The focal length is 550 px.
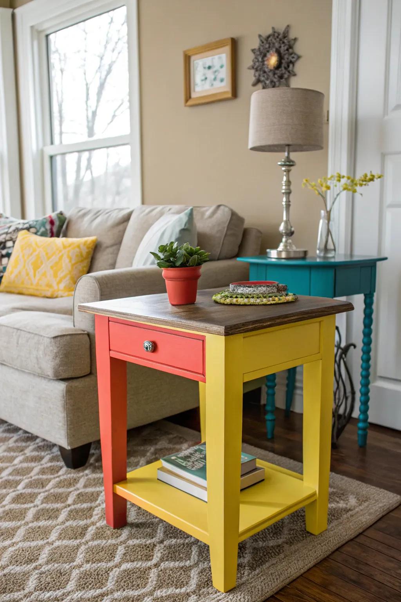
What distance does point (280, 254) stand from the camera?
212cm

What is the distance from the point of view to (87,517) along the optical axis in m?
1.58

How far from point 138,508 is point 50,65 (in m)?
3.60

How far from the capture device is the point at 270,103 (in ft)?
6.55

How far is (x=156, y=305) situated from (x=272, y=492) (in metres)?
0.58

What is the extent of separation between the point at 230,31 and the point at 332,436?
1982mm

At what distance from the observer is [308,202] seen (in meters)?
2.50

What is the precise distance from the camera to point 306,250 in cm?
215

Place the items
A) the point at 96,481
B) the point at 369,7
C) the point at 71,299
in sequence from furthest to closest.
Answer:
the point at 71,299, the point at 369,7, the point at 96,481

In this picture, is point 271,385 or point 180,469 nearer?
point 180,469

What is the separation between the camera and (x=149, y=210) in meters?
2.78

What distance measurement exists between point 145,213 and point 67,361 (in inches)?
46.2

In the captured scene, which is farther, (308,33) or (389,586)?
(308,33)

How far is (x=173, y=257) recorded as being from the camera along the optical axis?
1.37 meters

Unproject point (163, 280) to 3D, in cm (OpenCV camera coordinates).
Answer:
(-14, -8, 207)

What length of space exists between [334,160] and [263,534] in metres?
1.56

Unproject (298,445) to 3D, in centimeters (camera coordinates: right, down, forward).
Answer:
(38, 55, 210)

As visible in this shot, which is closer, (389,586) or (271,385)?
(389,586)

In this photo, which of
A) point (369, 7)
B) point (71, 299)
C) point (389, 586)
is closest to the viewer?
point (389, 586)

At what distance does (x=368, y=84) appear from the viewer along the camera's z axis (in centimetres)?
224

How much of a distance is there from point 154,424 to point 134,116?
6.33 ft

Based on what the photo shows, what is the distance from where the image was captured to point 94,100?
148 inches

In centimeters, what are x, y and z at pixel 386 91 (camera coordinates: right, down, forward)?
(75, -84, 220)
